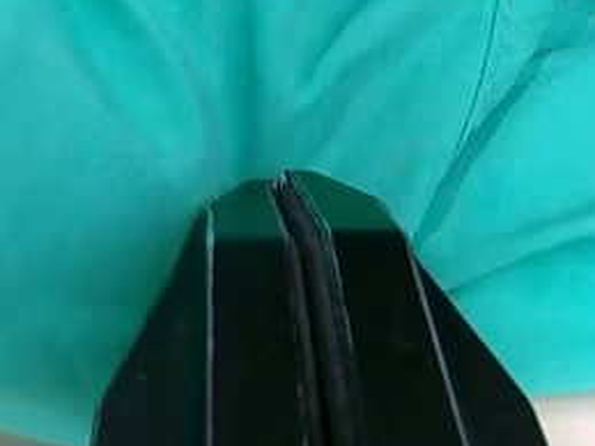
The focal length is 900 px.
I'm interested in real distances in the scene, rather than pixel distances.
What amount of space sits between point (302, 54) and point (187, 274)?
0.129 ft

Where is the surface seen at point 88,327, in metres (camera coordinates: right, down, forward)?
(-0.020, 0.010, 0.083)

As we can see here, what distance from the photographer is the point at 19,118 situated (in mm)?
80

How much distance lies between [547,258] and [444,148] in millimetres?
16

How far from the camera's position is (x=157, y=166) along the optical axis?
0.283ft

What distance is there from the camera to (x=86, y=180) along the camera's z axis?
8.3 cm

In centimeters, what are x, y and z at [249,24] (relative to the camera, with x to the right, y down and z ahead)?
(-0.5, -2.2, 9.8)

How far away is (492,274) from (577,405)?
16mm

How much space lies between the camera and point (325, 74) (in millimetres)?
102

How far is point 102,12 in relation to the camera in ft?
0.289

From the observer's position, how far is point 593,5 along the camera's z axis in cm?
10.7

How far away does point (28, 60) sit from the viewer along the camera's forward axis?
81 mm

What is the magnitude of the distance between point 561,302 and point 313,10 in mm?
42

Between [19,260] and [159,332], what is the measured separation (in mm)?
20

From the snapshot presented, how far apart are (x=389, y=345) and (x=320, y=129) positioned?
1.53 inches

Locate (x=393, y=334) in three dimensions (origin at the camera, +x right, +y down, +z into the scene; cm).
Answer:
(0.7, 0.8, 6.8)

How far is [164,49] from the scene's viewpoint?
90 millimetres

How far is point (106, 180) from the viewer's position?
83mm
